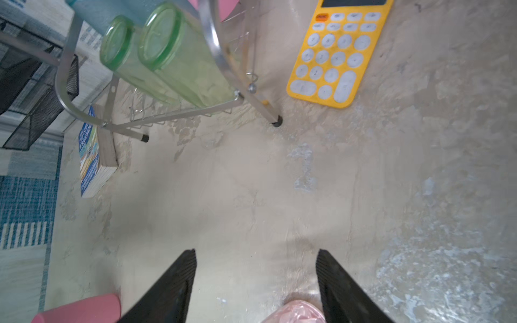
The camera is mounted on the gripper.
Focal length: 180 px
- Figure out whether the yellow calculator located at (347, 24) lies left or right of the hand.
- Right
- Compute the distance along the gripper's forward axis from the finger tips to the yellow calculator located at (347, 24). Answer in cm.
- 19.8cm
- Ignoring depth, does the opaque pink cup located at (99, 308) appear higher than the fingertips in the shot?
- No
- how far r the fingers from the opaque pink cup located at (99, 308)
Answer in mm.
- 406mm
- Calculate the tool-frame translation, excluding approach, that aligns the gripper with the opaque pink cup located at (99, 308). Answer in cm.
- Left 27.3cm, then down 27.7cm
